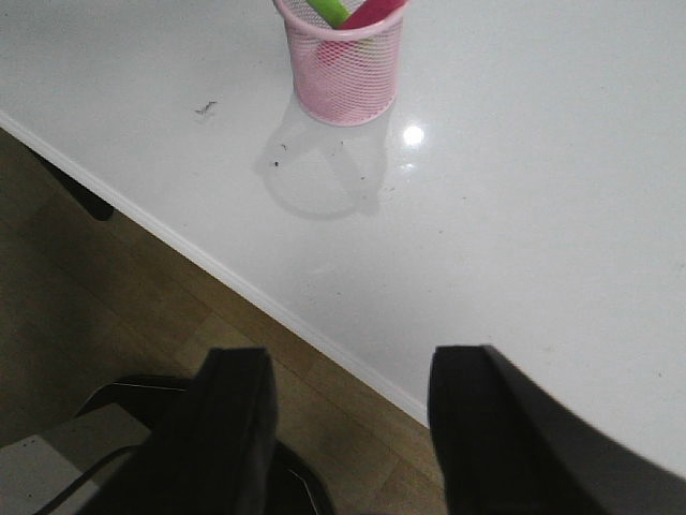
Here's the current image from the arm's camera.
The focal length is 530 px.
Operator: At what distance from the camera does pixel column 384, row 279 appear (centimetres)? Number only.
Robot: 35.9
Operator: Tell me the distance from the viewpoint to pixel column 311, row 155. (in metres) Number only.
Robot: 0.395
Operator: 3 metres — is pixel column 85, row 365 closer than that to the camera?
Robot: yes
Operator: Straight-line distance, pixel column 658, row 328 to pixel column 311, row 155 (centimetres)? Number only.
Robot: 26.3
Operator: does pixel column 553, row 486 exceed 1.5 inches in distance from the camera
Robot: yes
